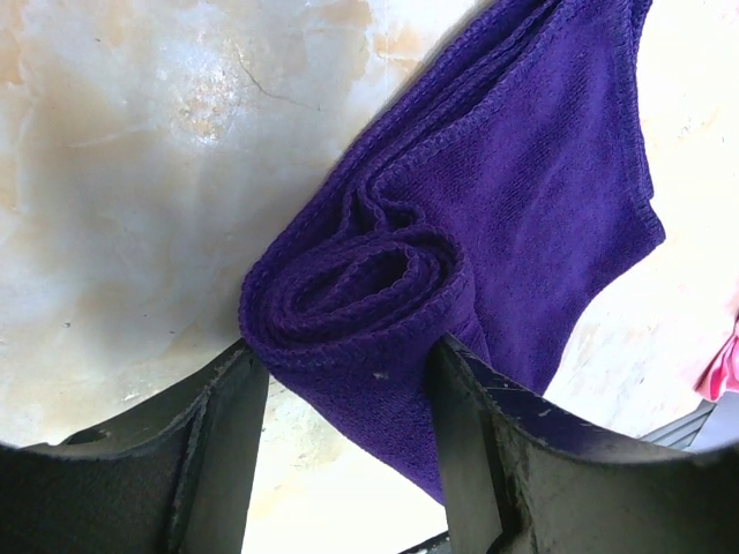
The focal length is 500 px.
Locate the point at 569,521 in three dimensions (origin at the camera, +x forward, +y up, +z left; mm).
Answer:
(57, -28, -23)

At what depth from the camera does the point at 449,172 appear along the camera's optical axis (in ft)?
0.509

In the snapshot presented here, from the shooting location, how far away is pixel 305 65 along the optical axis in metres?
0.121

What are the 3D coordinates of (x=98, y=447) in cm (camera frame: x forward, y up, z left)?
(6.2, -2.2, 3.5)

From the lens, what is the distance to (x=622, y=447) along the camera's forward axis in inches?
2.58

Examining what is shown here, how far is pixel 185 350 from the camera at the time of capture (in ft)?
0.448

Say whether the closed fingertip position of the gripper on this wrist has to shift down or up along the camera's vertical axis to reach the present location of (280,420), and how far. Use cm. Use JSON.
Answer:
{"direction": "down", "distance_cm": 3.1}

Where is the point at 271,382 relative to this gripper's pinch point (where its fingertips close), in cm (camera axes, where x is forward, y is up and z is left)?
(1.4, -1.6, 2.5)

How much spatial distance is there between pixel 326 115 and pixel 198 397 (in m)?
0.079

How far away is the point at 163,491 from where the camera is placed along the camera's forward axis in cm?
6.4

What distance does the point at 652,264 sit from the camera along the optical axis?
0.327 meters

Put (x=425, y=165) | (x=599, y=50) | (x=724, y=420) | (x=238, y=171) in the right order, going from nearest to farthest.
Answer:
(x=238, y=171), (x=425, y=165), (x=599, y=50), (x=724, y=420)

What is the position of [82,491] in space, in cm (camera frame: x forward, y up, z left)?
(4.6, -2.1, 2.8)

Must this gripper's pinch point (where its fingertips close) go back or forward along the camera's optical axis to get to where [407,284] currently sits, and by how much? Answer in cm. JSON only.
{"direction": "back", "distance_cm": 1.8}

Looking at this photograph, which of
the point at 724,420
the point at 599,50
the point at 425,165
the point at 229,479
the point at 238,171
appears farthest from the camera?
the point at 724,420

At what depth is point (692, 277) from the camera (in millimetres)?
388

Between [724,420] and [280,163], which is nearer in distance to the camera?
[280,163]

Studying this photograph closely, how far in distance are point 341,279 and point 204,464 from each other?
6.4 cm

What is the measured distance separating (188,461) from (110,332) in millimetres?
61

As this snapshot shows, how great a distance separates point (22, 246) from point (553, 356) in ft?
0.697

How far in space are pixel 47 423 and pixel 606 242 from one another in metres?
0.223

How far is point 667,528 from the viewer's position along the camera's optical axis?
4.4cm

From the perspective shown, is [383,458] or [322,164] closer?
[322,164]

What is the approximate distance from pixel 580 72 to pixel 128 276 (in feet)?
0.524

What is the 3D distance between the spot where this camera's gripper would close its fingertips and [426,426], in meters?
0.036

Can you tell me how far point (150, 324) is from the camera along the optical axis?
0.126 meters

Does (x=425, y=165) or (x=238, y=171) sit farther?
(x=425, y=165)
